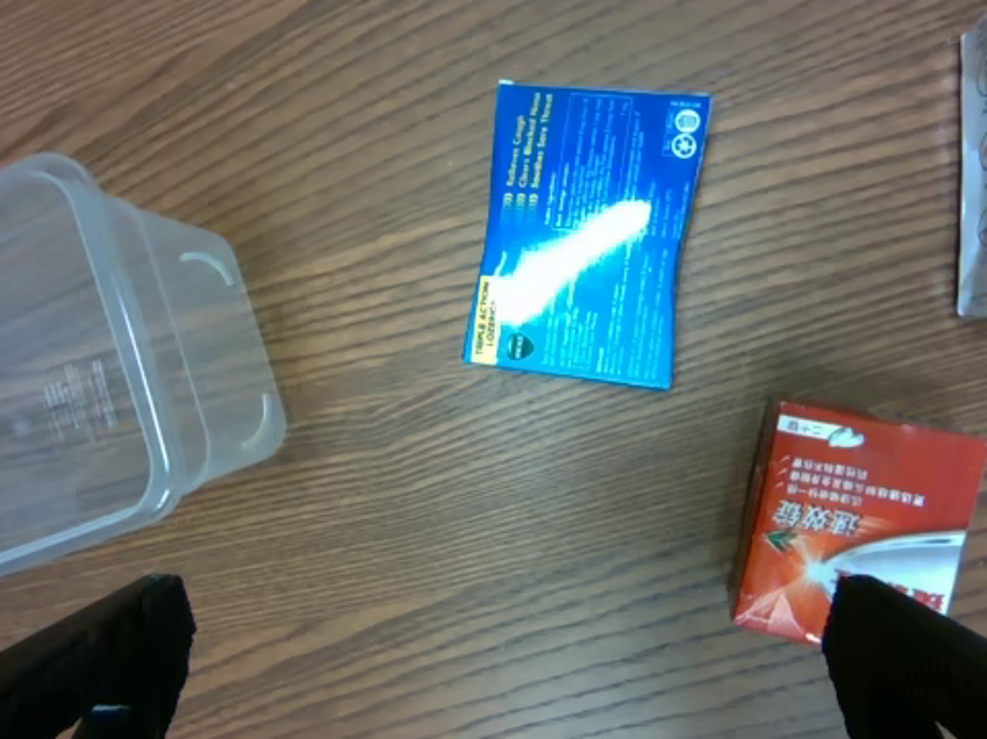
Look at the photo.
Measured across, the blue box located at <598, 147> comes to 7 centimetres.
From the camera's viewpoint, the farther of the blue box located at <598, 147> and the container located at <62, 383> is the container.
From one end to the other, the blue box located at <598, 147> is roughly 11 centimetres.
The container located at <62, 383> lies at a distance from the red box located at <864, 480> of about 37 centimetres.
